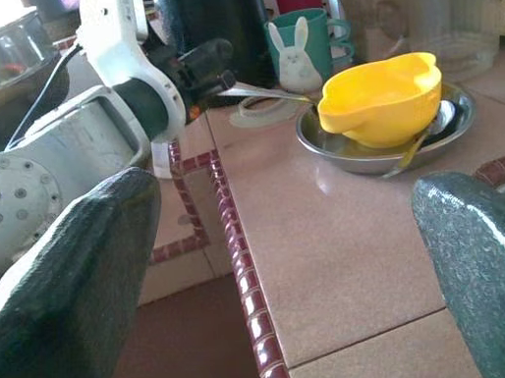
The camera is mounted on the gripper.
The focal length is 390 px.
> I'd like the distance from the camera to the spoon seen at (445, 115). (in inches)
Its depth is about 13.8 in.
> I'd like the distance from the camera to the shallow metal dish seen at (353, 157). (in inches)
Its depth is about 13.1 in.
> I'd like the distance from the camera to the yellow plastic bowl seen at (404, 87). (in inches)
Its depth is about 14.9 in.
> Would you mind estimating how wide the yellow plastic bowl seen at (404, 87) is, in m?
0.103 m or so.
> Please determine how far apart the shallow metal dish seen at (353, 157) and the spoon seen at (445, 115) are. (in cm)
Approximately 9.6 cm.
